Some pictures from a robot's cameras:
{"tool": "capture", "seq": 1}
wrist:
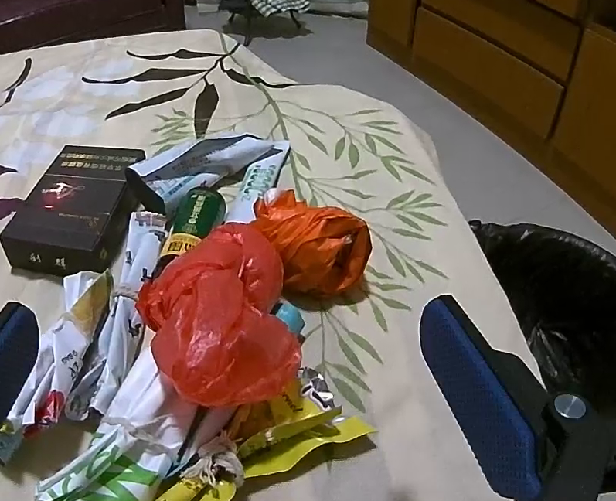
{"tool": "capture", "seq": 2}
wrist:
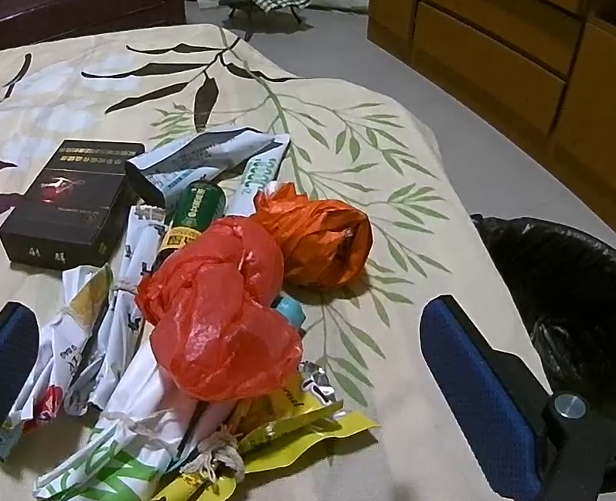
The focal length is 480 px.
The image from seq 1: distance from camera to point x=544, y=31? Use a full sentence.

The z-distance from the camera to point x=544, y=31 is 111.3 cm.

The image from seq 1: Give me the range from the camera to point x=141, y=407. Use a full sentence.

From the look of it, point x=141, y=407 is 15.3 cm from the camera.

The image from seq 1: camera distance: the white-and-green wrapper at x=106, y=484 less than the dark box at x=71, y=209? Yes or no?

yes

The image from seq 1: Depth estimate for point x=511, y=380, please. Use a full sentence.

The z-distance from the camera to point x=511, y=380 is 8.6 cm.

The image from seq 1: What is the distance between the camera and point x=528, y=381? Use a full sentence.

Seen from the camera, point x=528, y=381 lies at a depth of 8.6 cm.

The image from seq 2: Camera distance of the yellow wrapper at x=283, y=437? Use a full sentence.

In camera coordinates, the yellow wrapper at x=283, y=437 has a depth of 16.6 cm.

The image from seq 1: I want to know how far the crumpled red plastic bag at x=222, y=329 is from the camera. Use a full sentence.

Seen from the camera, the crumpled red plastic bag at x=222, y=329 lies at a depth of 14.3 cm.

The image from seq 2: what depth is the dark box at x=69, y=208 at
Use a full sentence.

The range from the camera to the dark box at x=69, y=208 is 21.7 cm.

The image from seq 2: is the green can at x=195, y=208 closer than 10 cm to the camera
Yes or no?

no

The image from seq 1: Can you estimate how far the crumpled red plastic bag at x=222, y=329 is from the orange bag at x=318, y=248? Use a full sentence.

The distance of the orange bag at x=318, y=248 from the crumpled red plastic bag at x=222, y=329 is about 7.5 cm.

